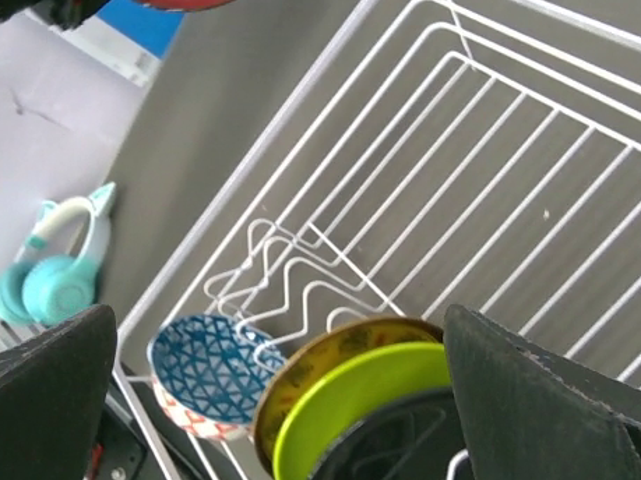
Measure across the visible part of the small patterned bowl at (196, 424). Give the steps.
True size ≈ 6.6 cm
Edges: (155, 398), (235, 439)
Size in the image = √((235 - 155)² + (439 - 398)²) = 90 px
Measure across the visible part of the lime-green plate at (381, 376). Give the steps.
True size ≈ 12.3 cm
Edges: (274, 474), (431, 342)
Size in the image = √((431 - 274)² + (474 - 342)²) = 205 px
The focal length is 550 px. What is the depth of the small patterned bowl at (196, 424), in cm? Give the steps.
Depth = focal length × true size / size in the image = 550 × 6.6 / 90 = 40.3 cm
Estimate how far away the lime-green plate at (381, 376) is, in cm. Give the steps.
Depth = focal length × true size / size in the image = 550 × 12.3 / 205 = 33.0 cm
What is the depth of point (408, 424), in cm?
30.0
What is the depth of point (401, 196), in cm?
47.6
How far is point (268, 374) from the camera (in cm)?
46.1
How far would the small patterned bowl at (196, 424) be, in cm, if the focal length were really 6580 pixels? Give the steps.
Depth = focal length × true size / size in the image = 6580 × 6.6 / 90 = 482.5 cm
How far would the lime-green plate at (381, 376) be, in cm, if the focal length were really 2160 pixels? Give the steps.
Depth = focal length × true size / size in the image = 2160 × 12.3 / 205 = 129.6 cm
